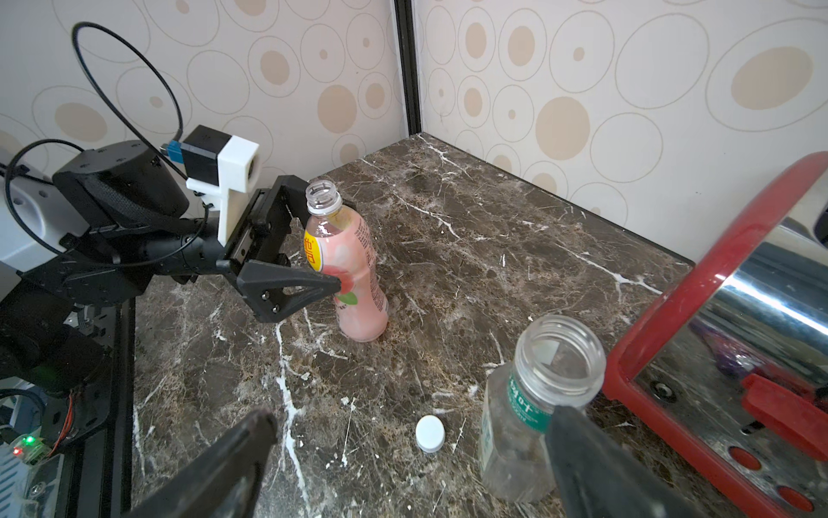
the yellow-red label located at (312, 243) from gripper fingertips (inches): 8.6
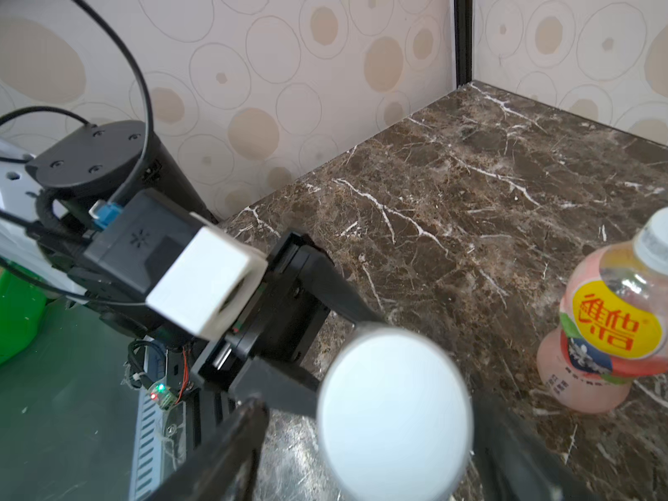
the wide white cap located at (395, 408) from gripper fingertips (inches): 1.3
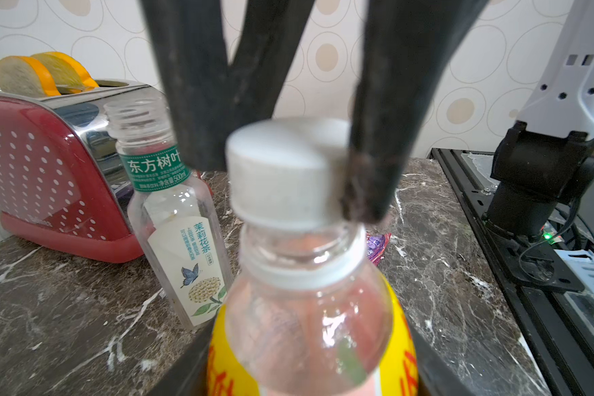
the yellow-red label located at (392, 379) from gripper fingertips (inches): 1.7
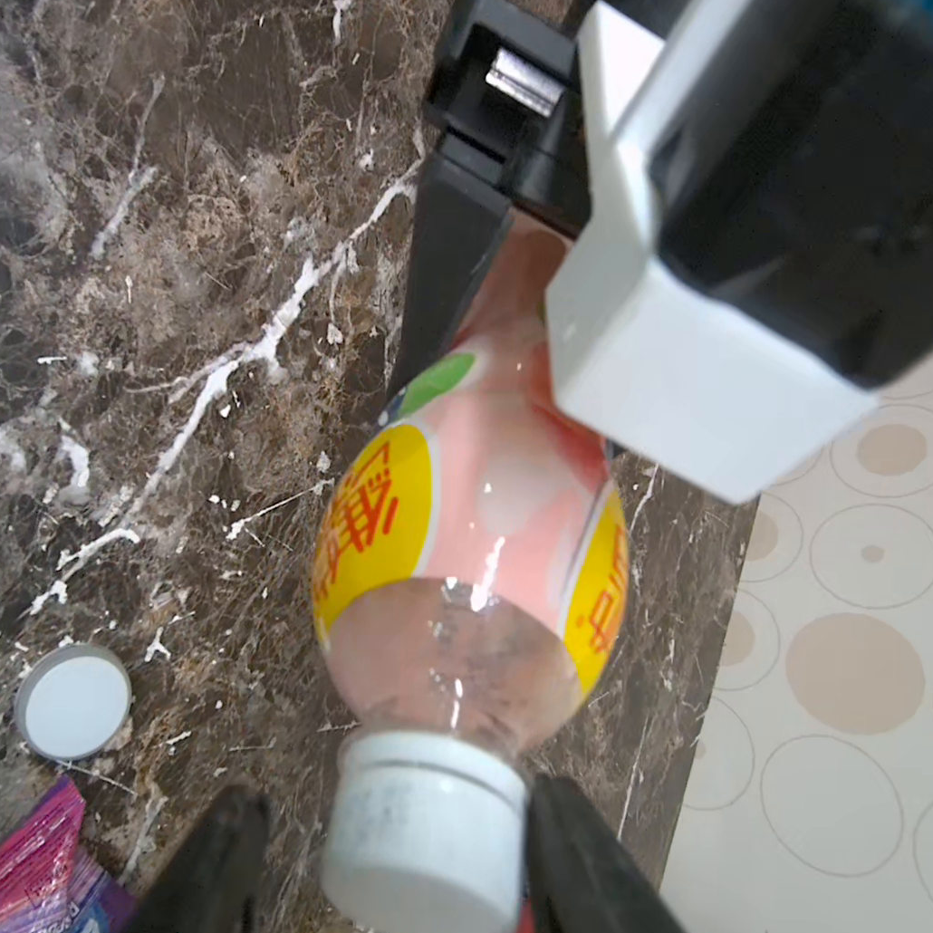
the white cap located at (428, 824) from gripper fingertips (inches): 0.5
